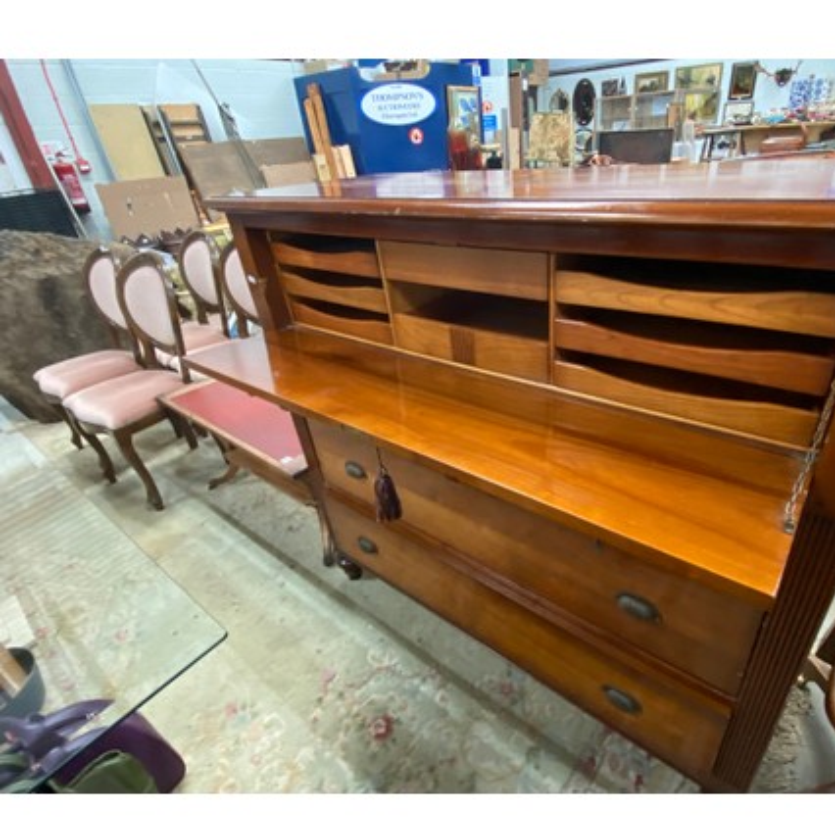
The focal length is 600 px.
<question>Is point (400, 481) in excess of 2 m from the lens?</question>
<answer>No</answer>
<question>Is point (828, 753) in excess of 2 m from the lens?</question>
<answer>No</answer>
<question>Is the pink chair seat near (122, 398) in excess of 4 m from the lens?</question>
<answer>No</answer>
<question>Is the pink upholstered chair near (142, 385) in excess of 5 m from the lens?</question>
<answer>No</answer>
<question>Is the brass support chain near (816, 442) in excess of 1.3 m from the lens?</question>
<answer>No</answer>
